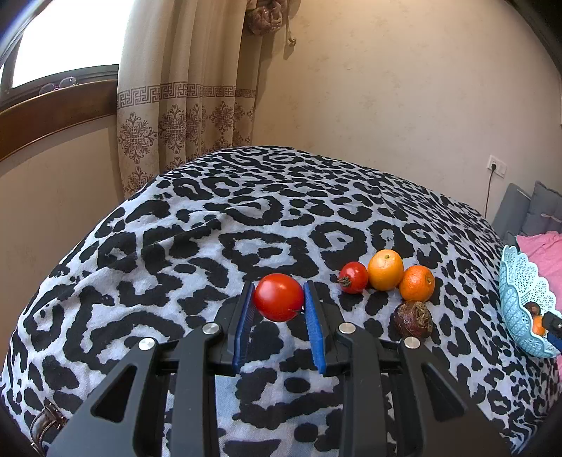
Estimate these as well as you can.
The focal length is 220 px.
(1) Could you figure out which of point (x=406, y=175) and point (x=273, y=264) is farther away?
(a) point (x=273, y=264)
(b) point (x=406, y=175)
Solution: b
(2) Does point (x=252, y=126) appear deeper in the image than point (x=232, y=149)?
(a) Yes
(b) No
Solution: a
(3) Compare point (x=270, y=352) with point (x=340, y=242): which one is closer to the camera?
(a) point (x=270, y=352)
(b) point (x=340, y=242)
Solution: a
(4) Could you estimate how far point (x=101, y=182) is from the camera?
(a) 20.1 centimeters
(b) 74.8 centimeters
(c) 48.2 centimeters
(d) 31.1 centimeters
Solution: c
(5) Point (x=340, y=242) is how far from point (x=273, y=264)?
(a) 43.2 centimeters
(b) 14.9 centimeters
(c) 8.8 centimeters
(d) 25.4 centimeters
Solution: c
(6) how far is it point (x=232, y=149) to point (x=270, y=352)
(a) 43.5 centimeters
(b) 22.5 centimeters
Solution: a
